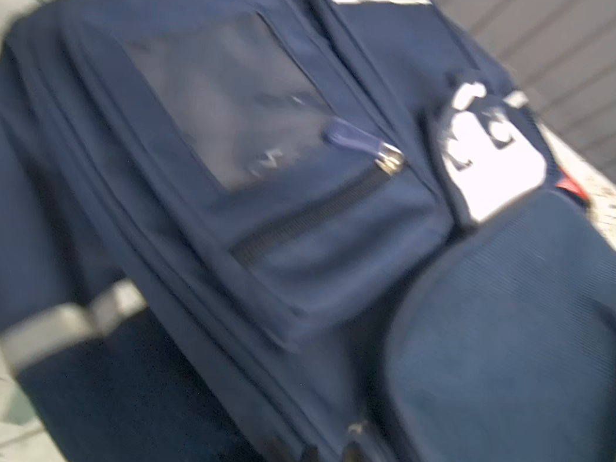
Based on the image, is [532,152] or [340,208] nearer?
[340,208]

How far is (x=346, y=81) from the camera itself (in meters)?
0.219

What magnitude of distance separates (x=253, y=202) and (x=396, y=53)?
0.154m

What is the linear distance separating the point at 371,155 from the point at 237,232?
8.7 centimetres

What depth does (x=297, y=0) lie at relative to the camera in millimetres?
242

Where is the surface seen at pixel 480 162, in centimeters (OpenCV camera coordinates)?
(10.3, -3.8, 23.1)

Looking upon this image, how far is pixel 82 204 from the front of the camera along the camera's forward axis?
14.1 centimetres

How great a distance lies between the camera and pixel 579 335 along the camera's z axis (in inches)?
6.99

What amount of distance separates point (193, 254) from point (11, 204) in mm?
72

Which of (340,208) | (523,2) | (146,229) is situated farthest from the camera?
(523,2)

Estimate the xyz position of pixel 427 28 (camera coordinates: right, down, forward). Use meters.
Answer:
(0.086, -0.135, 0.283)

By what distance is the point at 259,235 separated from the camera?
0.478ft

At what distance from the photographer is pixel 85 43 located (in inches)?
6.41

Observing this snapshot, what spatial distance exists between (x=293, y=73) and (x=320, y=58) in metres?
0.025

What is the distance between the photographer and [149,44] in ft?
0.583

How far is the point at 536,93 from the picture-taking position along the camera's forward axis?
0.550m

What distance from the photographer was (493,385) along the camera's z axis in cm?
14.0

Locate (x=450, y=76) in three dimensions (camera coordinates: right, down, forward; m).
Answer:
(0.099, -0.099, 0.269)

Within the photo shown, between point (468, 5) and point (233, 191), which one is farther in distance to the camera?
point (468, 5)

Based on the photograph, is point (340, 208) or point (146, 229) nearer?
point (146, 229)

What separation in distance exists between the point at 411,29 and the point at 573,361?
21.7 centimetres

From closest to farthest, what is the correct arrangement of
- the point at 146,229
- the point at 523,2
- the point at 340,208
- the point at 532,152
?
1. the point at 146,229
2. the point at 340,208
3. the point at 532,152
4. the point at 523,2

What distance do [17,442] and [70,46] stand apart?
0.152 m
